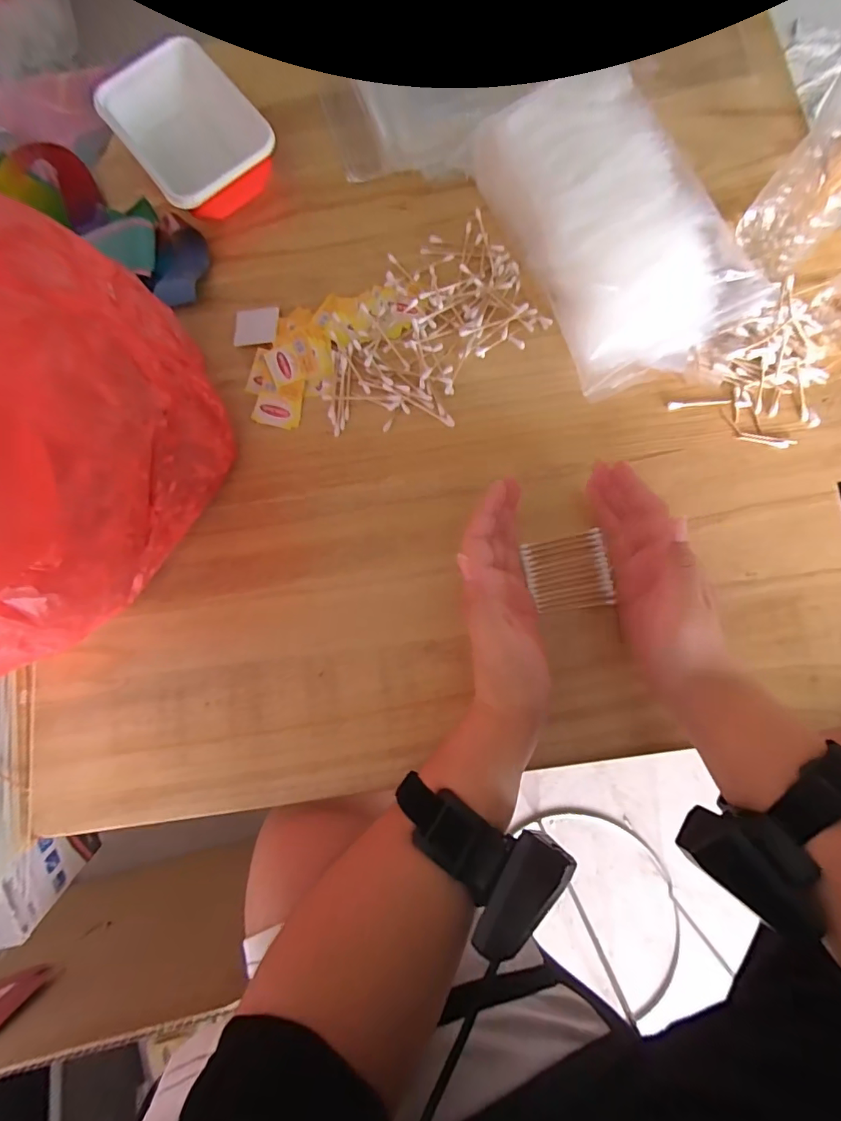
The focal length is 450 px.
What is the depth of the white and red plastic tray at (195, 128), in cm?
44.2
